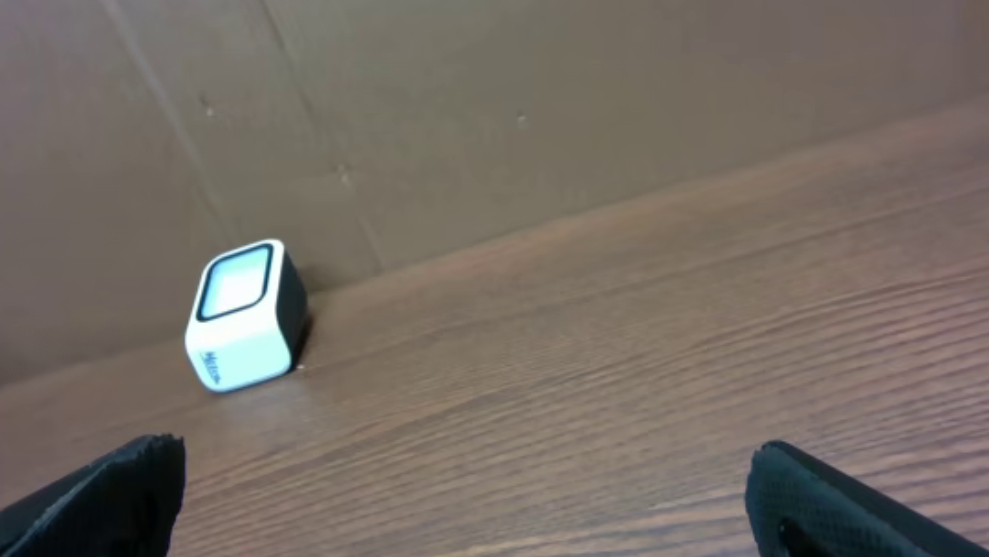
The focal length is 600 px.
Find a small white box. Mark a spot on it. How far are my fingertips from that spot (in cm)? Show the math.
Where the fingertips would meet: at (466, 470), depth ≈ 9.5 cm
Small white box: at (249, 310), depth ≈ 51.7 cm
Forward = object depth - fingertip depth = 51.7 - 9.5 = 42.2 cm
Right of the fingertips ≈ -18.9 cm
Down from the fingertips ≈ 1.6 cm
Straight-line distance = √(forward² + right² + down²) = √(42.2² + (-18.9)² + 1.6²) = 46.3 cm
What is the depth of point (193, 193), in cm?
62.7
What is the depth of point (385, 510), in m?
0.35
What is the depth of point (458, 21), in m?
0.55
